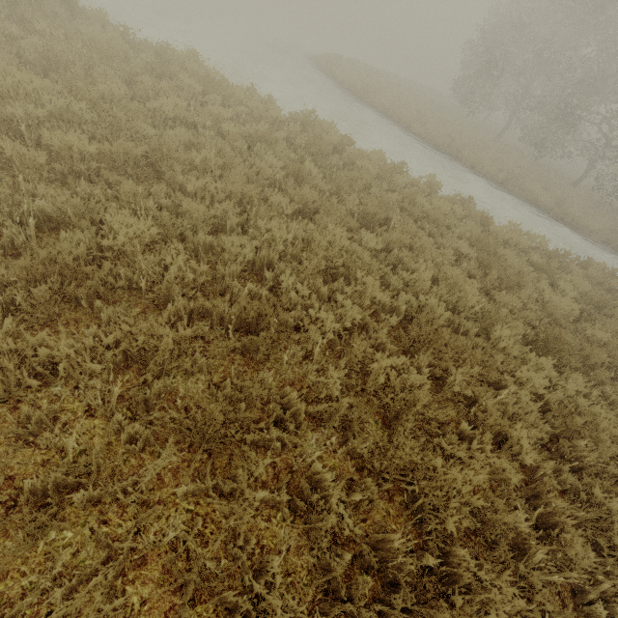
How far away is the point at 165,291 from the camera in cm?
367

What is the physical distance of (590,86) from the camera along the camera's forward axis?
63.3 feet

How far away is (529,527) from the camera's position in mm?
3535

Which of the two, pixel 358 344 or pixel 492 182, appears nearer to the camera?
pixel 358 344

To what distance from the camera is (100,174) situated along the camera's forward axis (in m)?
4.75

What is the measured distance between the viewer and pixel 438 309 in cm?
493

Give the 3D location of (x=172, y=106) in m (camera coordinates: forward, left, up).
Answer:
(6.62, 2.93, 4.34)

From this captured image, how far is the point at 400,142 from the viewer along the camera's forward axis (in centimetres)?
1512

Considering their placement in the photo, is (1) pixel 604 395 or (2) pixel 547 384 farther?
(1) pixel 604 395

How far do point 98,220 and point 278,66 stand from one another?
18252 mm

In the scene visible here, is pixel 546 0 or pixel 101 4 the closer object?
pixel 101 4

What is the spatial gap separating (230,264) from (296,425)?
240cm

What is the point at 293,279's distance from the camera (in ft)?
13.8

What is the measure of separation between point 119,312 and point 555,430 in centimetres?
611

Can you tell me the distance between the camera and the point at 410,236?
20.9 feet

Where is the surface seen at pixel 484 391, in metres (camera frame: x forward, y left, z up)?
(4.46, -2.53, -1.19)

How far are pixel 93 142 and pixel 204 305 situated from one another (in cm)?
363

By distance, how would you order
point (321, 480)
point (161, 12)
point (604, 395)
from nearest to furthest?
1. point (321, 480)
2. point (604, 395)
3. point (161, 12)

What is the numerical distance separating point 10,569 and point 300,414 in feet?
7.57

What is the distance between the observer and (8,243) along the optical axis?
3447 millimetres

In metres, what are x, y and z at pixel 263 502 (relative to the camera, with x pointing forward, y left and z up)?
(2.77, 0.41, -1.74)

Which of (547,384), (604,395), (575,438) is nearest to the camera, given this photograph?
(575,438)

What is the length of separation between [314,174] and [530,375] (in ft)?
18.6
